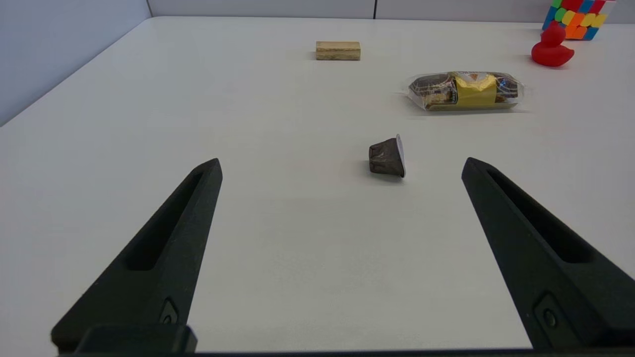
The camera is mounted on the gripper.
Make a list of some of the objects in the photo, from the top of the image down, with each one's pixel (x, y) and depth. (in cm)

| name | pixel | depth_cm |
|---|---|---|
| wooden block | [325, 50] | 42.3 |
| red rubber duck | [549, 52] | 41.7 |
| brown coffee capsule | [386, 157] | 25.3 |

